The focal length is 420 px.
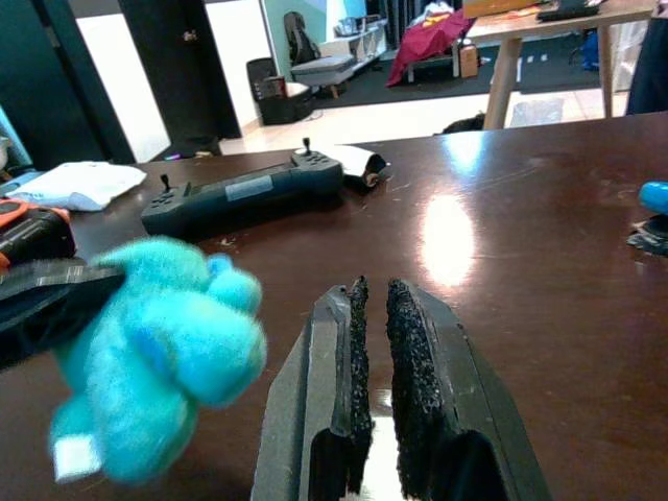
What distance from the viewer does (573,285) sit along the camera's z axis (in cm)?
25.7

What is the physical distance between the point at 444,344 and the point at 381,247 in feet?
0.86

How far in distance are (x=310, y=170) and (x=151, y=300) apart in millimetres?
298

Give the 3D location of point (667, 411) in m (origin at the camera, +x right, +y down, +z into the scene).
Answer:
(0.139, 0.070, 0.176)

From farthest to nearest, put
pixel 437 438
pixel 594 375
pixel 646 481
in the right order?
pixel 594 375 > pixel 646 481 > pixel 437 438

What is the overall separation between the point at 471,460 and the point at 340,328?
33 mm

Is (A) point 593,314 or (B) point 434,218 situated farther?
(B) point 434,218

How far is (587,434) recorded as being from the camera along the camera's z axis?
17.3 centimetres

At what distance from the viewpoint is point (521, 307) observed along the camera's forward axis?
0.25 m

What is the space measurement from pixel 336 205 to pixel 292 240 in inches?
2.78

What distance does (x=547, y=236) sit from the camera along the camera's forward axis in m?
0.31

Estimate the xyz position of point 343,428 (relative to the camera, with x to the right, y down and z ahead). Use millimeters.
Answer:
(2, 29, 66)

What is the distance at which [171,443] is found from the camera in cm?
12.9

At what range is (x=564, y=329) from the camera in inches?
8.94

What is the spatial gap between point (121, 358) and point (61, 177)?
0.57 metres

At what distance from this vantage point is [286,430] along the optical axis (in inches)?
2.69

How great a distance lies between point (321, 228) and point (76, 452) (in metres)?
0.28

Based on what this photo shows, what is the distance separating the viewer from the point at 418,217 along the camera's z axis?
37.7 centimetres

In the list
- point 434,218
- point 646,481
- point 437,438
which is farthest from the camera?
point 434,218

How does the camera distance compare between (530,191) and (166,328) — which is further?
(530,191)

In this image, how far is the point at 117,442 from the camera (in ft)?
0.41

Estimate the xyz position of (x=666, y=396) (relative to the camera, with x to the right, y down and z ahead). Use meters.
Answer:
(0.143, 0.066, 0.182)

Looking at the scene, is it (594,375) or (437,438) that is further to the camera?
(594,375)
